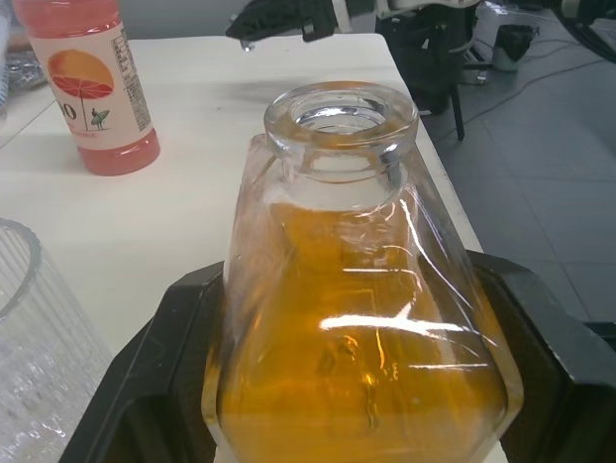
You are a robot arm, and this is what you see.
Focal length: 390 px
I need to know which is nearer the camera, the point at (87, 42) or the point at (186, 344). point at (186, 344)
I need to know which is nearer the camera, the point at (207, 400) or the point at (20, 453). point at (207, 400)
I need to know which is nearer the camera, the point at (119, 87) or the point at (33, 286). point at (33, 286)
